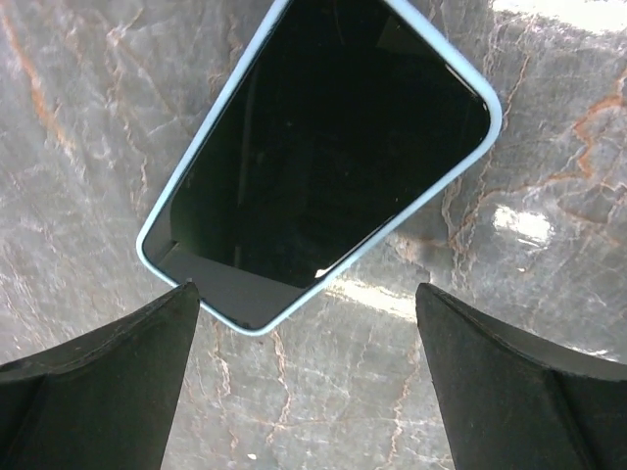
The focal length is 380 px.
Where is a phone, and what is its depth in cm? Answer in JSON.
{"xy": [349, 113], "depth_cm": 12.3}
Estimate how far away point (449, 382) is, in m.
0.113
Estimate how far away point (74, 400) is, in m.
0.070
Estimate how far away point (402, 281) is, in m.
0.164
